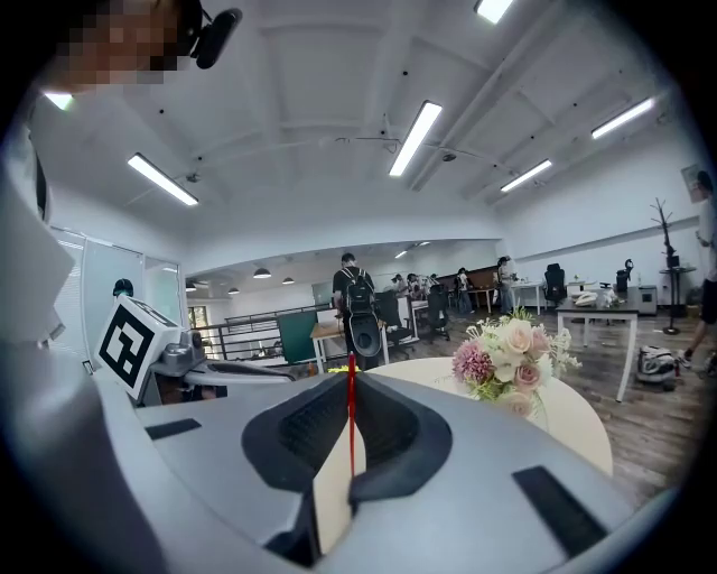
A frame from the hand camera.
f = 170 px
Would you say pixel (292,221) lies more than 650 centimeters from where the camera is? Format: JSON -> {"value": false}
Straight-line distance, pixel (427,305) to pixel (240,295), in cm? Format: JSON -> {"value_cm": 454.7}
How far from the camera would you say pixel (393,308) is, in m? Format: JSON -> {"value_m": 2.933}
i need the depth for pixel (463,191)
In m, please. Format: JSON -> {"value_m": 3.486}
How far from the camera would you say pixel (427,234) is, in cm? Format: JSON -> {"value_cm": 339.1}
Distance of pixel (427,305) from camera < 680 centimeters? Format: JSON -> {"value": true}
